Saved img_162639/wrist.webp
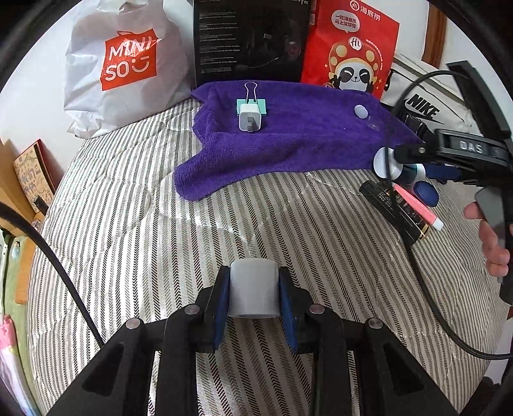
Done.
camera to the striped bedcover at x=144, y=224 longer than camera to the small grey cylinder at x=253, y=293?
yes
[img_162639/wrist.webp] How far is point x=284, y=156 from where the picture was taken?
~17.1 centimeters
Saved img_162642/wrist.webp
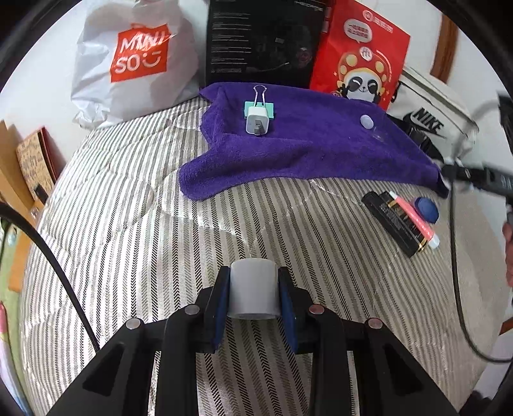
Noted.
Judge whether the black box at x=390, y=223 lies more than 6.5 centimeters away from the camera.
yes
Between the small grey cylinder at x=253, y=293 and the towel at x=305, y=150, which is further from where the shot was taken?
the towel
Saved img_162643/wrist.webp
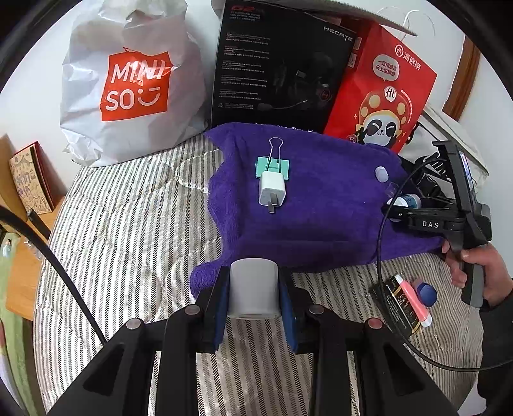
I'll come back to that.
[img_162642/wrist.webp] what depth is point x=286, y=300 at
~8.7 centimeters
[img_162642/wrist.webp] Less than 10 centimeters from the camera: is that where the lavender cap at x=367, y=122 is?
no
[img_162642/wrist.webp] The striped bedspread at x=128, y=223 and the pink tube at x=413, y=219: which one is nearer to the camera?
the striped bedspread
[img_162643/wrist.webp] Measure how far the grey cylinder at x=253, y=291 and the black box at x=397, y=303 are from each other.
~17.8 centimeters
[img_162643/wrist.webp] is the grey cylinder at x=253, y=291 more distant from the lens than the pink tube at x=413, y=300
no
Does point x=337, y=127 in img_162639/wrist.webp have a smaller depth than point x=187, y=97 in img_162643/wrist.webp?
no
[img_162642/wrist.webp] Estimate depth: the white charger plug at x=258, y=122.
~21.0 centimeters
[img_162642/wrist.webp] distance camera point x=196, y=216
~15.3 centimeters
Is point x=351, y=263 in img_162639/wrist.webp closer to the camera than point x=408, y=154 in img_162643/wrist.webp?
yes
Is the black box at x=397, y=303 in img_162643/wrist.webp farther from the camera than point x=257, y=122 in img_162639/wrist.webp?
no
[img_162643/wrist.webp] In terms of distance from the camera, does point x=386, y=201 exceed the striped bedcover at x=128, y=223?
yes
